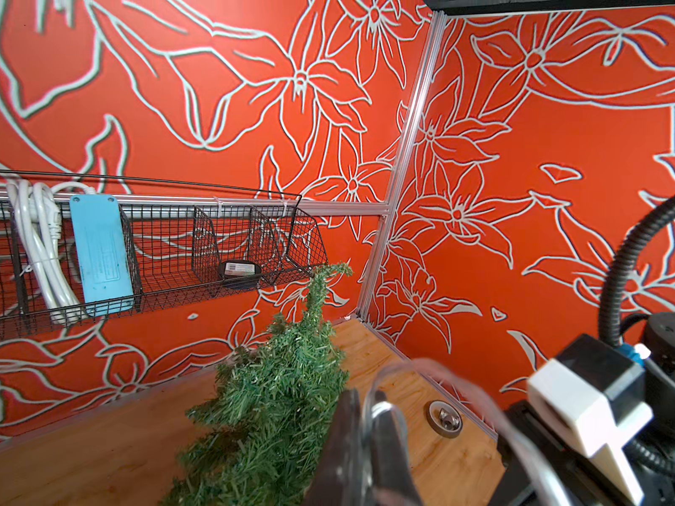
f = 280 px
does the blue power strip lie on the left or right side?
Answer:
left
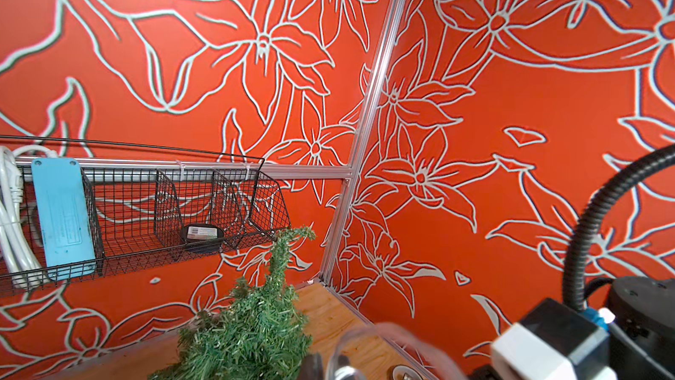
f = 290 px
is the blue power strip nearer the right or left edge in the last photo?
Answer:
left
